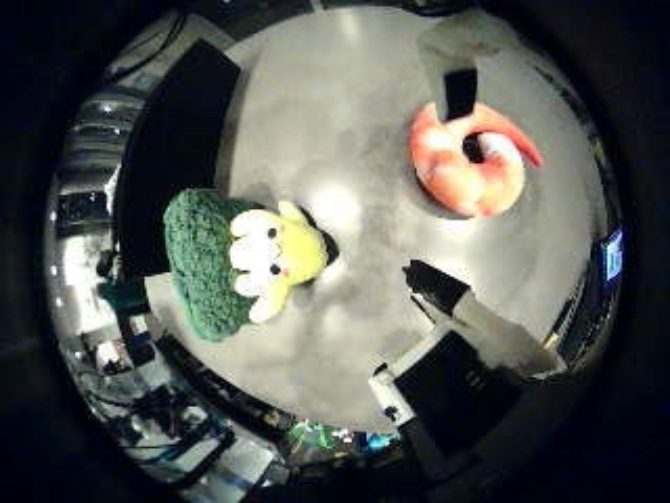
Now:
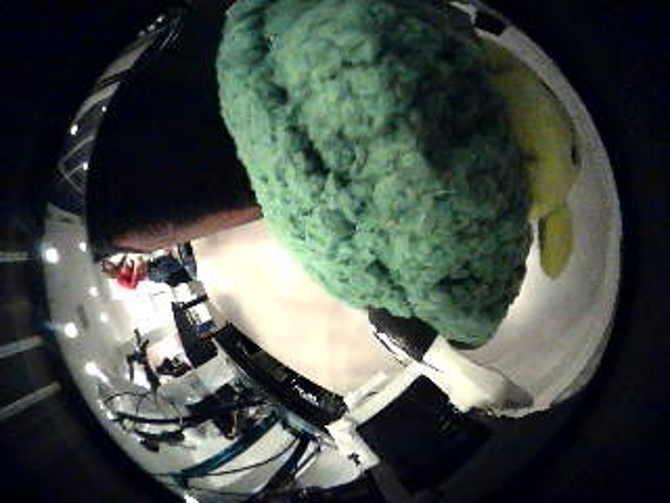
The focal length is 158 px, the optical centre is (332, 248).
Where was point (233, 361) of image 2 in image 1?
[169, 363]
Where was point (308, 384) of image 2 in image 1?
[224, 382]
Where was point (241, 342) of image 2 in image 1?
[176, 348]
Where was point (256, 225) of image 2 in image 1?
hidden
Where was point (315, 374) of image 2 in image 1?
[223, 369]
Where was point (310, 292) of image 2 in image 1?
hidden
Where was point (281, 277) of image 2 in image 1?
hidden
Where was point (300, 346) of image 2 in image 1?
[211, 346]
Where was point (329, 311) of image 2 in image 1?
hidden
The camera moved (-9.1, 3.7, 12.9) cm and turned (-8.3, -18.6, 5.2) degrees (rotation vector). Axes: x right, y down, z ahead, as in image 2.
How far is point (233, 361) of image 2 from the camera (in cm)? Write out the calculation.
Match in image 1: (169, 363)
Lens distortion: too large to triangulate
Depth ≈ 35.3 cm
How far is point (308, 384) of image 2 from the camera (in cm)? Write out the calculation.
Match in image 1: (224, 382)
Lens distortion: too large to triangulate
Depth ≈ 26.3 cm
